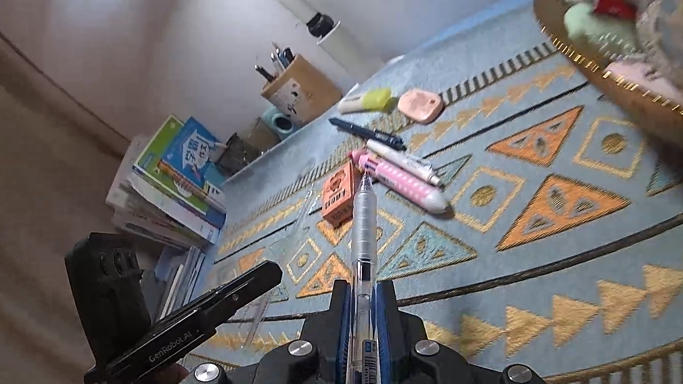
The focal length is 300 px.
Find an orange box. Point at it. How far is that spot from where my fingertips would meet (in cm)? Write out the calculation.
Where the fingertips would meet: at (365, 294), depth ≈ 12.9 cm
Orange box: at (340, 191), depth ≈ 29.2 cm
Ahead = object depth - fingertip depth = 29.2 - 12.9 = 16.3 cm
Right of the fingertips ≈ -2.4 cm
Down from the fingertips ≈ -5.6 cm
Total distance = sqrt(ahead^2 + right^2 + down^2) = sqrt(16.3^2 + (-2.4)^2 + (-5.6)^2) = 17.4 cm
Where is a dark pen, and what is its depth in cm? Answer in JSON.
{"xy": [366, 132], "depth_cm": 32.2}
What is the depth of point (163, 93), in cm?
54.3
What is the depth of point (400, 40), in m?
0.41
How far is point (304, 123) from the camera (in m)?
0.47
